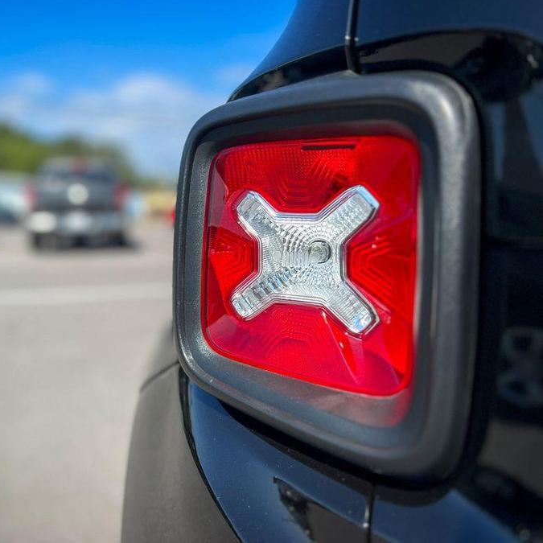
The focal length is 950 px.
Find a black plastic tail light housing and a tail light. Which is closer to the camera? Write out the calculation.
Black plastic tail light housing: at (441, 271), depth ≈ 61.4 cm
Tail light: at (338, 265), depth ≈ 69.4 cm
Comparison: 61.4 < 69.4
Closer: black plastic tail light housing
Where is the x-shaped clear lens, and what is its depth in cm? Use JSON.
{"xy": [306, 257], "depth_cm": 71.2}
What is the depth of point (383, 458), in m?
0.63
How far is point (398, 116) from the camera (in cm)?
63.0
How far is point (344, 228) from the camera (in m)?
0.69
